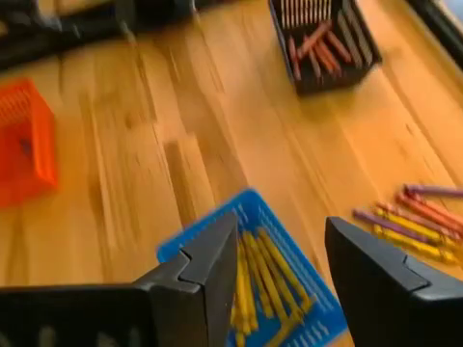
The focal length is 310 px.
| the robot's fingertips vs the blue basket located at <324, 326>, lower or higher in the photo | higher |
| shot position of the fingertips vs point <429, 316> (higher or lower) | higher |
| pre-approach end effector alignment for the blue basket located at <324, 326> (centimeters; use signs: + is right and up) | [4.7, -16.9] |
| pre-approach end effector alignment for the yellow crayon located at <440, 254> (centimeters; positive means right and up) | [17.5, -13.5] |
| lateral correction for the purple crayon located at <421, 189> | right |
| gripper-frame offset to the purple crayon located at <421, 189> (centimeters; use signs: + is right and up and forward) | [16.9, -8.3, 22.5] |
